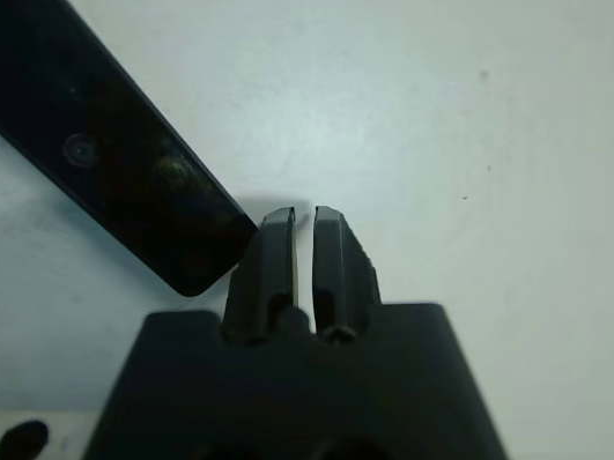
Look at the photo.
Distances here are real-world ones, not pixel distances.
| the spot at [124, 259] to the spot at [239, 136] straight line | 0.049 m |
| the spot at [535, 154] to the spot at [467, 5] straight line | 0.077 m |
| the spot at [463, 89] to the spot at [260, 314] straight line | 0.119 m |
